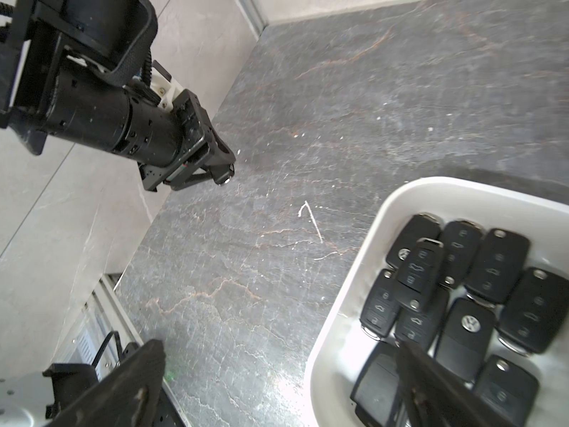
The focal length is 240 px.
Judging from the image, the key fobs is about 0.064 m long.
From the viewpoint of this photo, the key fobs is 0.220 m away.
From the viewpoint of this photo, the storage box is 0.210 m away.
